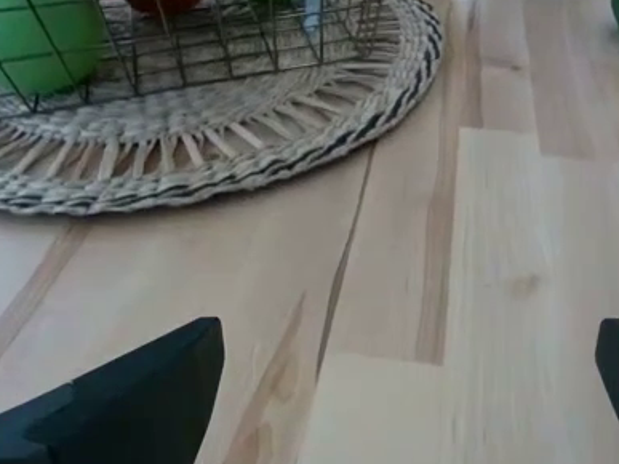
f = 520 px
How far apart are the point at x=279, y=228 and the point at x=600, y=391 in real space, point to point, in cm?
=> The 3D distance between the point at x=279, y=228 and the point at x=600, y=391 comes to 14.5 cm.
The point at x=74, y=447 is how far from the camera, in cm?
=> The range from the camera to the point at x=74, y=447 is 6.3 cm.
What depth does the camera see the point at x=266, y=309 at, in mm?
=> In this image, the depth of the point at x=266, y=309 is roughly 206 mm.
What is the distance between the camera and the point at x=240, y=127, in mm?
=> The point at x=240, y=127 has a depth from the camera of 285 mm.
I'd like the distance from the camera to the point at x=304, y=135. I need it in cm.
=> Measured from the camera, the point at x=304, y=135 is 27.2 cm away.
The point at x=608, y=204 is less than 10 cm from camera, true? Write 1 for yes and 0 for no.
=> 0
